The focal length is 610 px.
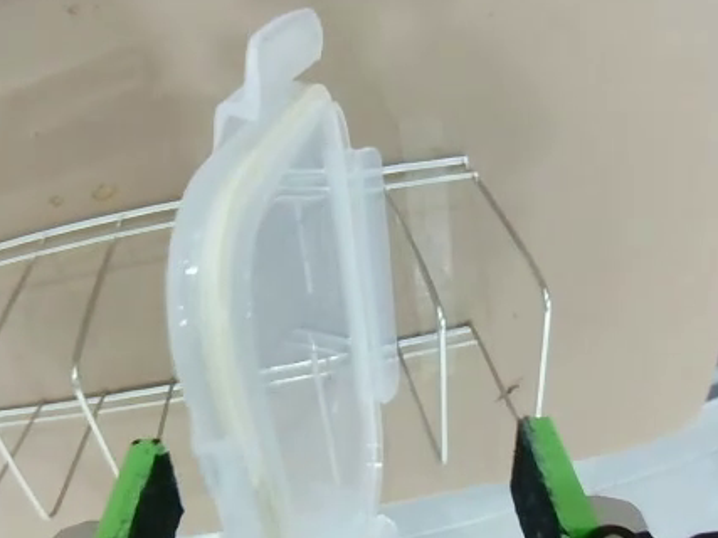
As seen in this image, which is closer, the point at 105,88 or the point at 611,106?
the point at 105,88

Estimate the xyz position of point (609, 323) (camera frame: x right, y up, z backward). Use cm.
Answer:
(13.2, -2.7, -30.2)

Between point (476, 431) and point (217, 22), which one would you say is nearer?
point (217, 22)

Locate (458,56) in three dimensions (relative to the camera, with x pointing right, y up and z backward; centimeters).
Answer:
(4.0, 8.6, -23.5)

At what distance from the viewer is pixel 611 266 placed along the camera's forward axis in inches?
11.27

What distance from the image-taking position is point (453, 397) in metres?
0.313

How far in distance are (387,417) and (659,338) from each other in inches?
6.22

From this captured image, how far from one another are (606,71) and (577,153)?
0.130 feet

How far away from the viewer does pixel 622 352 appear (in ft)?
1.022

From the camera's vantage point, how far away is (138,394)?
290 millimetres

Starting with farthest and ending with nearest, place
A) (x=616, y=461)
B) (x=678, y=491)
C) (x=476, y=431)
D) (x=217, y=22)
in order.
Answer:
(x=616, y=461), (x=678, y=491), (x=476, y=431), (x=217, y=22)

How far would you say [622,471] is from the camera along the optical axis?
1.485 m

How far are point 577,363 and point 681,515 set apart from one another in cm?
136.2

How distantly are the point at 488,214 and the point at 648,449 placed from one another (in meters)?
1.551

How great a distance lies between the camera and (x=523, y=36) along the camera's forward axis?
233 mm

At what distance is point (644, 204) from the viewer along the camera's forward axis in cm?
27.2

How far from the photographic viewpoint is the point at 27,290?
0.853ft

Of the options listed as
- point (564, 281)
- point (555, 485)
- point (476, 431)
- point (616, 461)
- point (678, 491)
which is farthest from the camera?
point (616, 461)

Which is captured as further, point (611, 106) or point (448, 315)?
point (448, 315)

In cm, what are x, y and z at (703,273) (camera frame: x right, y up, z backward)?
(18.5, 0.0, -29.3)

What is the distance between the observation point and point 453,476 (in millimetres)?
340

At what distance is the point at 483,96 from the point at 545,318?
0.111 m

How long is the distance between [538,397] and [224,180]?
255 millimetres
